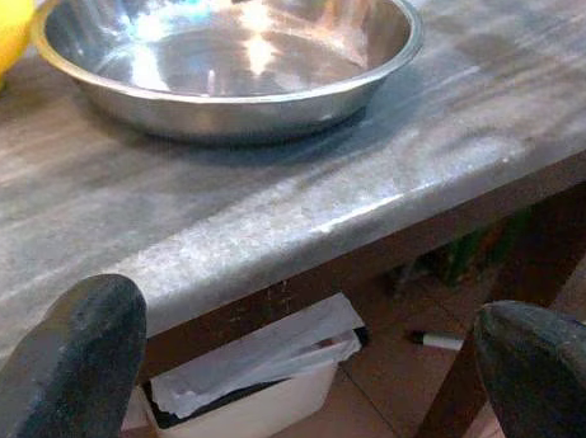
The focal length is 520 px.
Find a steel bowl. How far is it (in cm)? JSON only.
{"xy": [215, 57], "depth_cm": 25.6}
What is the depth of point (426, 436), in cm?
82.6
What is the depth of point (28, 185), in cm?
18.9
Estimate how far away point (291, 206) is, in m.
0.187
